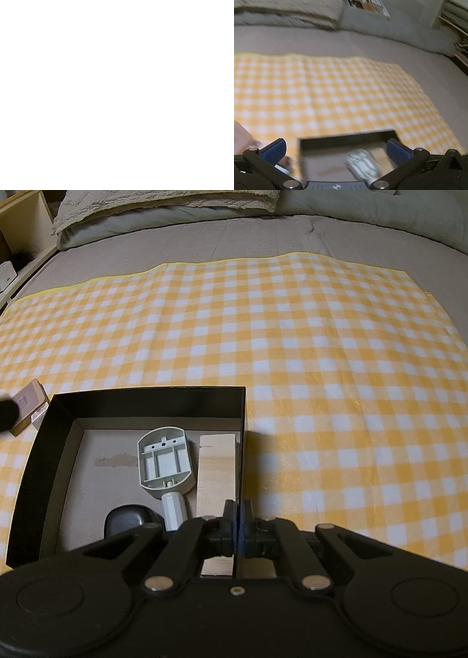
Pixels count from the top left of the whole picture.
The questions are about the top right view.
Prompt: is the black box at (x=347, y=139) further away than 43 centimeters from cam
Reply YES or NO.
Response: NO.

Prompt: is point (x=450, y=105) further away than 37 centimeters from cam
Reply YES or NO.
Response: YES.

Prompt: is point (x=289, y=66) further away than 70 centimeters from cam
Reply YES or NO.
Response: NO.

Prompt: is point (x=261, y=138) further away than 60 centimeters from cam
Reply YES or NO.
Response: NO.

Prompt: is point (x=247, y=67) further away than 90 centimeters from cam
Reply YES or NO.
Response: NO.

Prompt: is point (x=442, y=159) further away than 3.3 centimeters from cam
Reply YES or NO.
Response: YES.

